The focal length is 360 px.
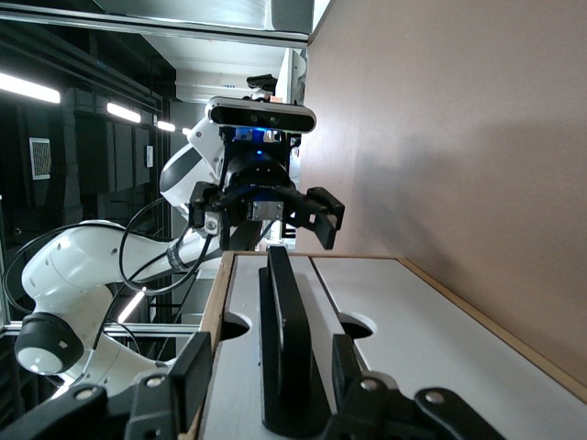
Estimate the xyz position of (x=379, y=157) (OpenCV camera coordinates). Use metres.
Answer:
(0.118, -0.091, 0.500)

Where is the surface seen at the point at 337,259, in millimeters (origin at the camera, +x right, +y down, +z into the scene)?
(41, 38, 351)

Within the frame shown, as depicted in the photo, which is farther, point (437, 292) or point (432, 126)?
point (432, 126)

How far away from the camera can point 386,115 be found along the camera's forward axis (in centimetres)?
47.9

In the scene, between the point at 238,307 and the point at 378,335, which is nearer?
the point at 378,335

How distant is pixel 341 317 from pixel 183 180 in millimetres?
341

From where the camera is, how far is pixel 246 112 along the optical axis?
318 mm

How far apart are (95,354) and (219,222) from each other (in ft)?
1.637

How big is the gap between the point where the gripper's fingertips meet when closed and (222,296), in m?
0.104

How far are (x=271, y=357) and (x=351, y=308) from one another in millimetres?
83

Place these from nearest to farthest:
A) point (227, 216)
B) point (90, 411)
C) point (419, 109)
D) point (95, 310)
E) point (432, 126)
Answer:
1. point (90, 411)
2. point (227, 216)
3. point (432, 126)
4. point (419, 109)
5. point (95, 310)

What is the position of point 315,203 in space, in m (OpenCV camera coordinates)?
(0.019, -0.017, 0.343)

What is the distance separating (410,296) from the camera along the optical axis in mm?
274

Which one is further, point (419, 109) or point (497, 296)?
point (419, 109)

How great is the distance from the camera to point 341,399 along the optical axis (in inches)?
4.71

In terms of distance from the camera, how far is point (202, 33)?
1229 mm

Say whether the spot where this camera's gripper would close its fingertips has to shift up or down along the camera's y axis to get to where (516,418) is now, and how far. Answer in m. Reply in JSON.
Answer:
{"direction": "down", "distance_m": 0.025}

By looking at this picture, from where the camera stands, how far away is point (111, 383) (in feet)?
2.171

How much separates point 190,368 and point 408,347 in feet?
0.414

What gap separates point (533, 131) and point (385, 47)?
33.9cm

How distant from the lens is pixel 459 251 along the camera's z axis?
0.294m

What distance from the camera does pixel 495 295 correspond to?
246 millimetres

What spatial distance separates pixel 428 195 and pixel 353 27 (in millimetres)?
481

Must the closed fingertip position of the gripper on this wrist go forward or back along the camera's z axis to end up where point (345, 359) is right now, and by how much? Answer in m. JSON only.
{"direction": "back", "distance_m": 0.033}

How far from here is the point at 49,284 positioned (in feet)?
1.849

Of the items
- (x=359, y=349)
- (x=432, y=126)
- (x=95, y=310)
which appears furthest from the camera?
(x=95, y=310)

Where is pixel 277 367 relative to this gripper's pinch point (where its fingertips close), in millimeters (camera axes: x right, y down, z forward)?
(2, 10, 6)
